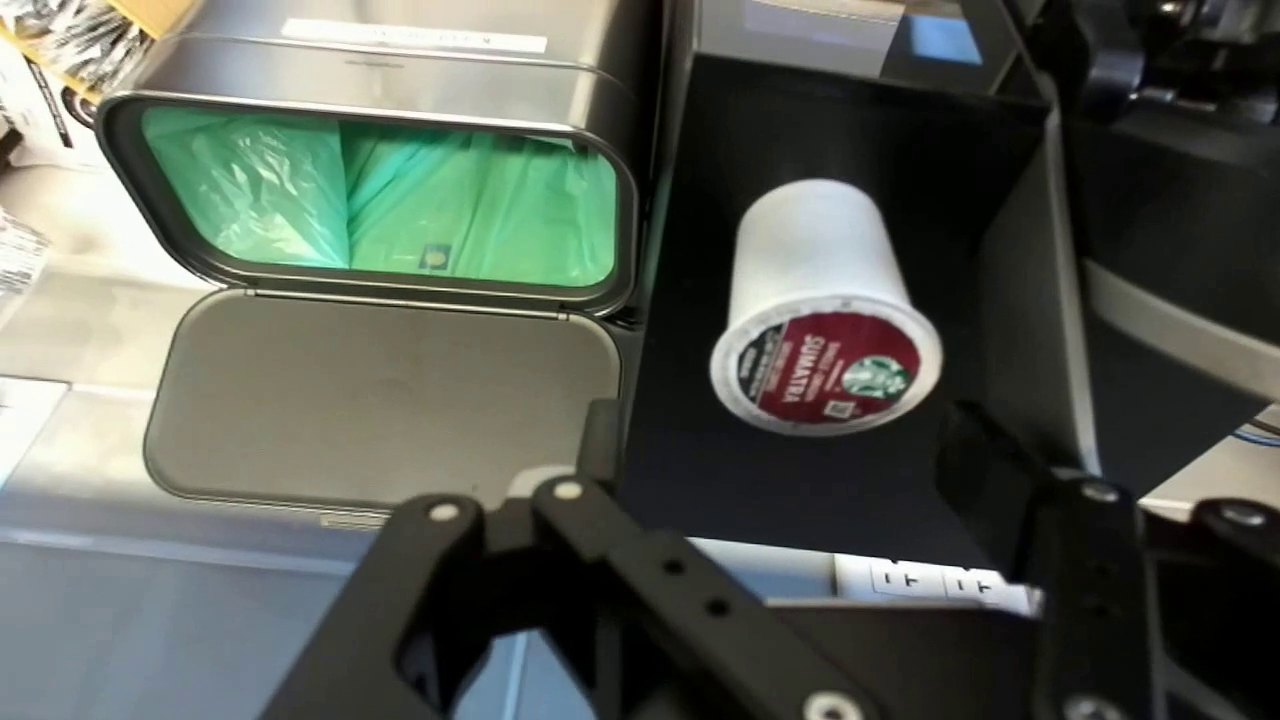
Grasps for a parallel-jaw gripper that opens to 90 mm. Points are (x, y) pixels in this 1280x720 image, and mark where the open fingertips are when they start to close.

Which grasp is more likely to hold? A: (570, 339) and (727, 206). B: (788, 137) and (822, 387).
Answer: B

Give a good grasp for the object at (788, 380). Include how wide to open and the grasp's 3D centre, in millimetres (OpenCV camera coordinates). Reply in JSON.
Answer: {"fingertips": [[708, 333], [896, 188]], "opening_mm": 61, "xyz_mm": [36, -23, 178]}

